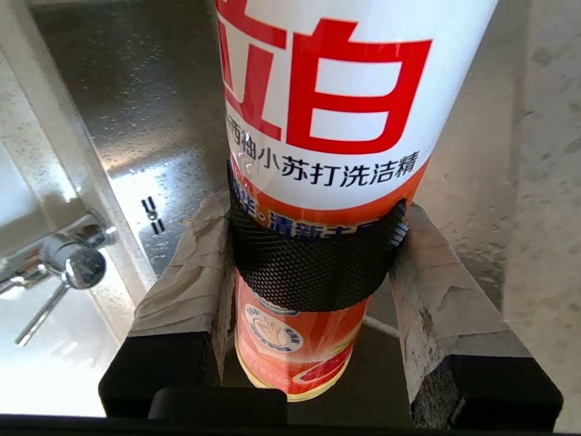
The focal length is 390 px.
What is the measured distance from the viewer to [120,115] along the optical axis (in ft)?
1.349

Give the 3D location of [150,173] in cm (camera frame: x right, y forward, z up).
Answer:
(-16.3, 44.9, 5.2)

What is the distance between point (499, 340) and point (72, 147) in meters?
0.438

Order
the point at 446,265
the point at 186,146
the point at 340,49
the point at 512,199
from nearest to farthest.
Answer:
the point at 340,49 < the point at 446,265 < the point at 512,199 < the point at 186,146

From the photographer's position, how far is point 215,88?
48.4 cm

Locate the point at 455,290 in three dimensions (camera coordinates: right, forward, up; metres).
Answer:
(0.040, 0.098, -0.018)

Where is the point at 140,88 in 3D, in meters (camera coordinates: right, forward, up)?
(-0.164, 0.419, 0.141)

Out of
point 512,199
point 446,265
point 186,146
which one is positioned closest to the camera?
point 446,265

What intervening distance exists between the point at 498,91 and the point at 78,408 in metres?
0.658

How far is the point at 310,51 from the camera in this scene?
68 mm

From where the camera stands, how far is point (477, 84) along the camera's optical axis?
1.106 ft

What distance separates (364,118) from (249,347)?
0.101 metres

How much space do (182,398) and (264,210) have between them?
4.7 cm

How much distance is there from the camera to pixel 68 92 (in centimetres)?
37.3

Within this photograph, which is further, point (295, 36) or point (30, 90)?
point (30, 90)

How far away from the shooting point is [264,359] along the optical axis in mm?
142

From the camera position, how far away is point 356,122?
76 millimetres

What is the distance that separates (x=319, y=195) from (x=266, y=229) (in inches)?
0.76

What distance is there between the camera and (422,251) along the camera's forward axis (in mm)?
111

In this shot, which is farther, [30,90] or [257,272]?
[30,90]

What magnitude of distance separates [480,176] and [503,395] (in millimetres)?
338

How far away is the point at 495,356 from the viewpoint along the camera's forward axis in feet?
0.269
